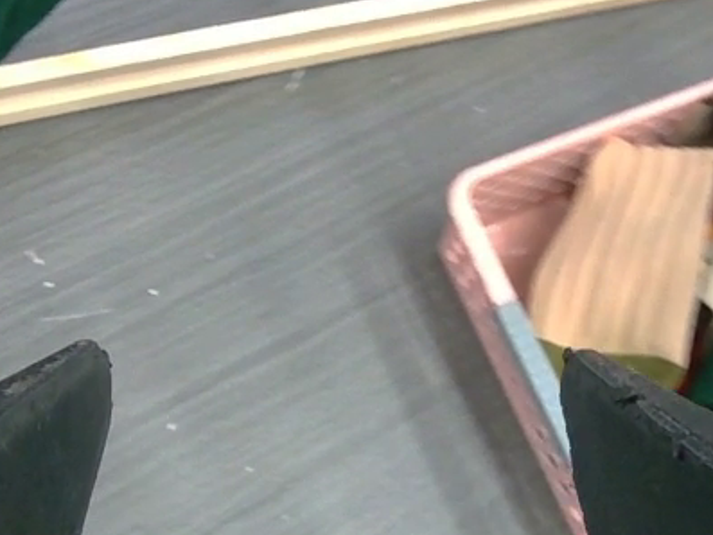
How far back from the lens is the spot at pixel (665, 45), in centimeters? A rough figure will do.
51 centimeters.

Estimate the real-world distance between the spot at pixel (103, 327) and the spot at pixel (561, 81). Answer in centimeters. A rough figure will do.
32 centimeters.

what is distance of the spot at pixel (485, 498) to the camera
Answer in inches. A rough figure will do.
16 inches.

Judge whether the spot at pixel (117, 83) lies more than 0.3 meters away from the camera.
Yes.

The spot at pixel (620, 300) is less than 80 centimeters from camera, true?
Yes.

